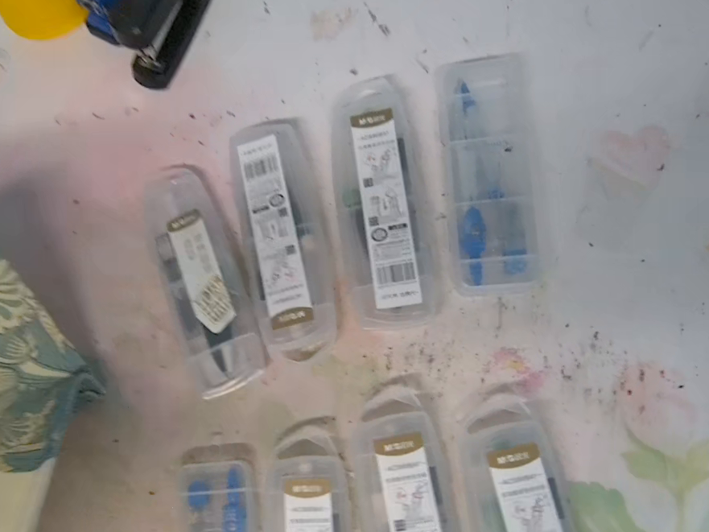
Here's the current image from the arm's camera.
(1) What distance is the point at (630, 104) from the camera at in metres?
Solution: around 0.361 m
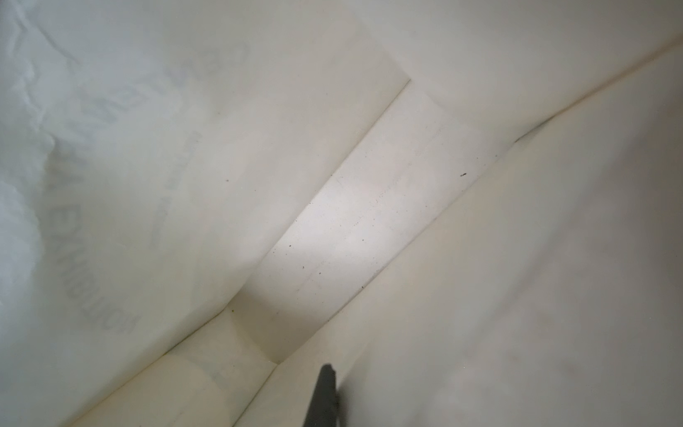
(2) What distance is the point at (122, 168) from the camera at in metres?
Solution: around 0.103 m
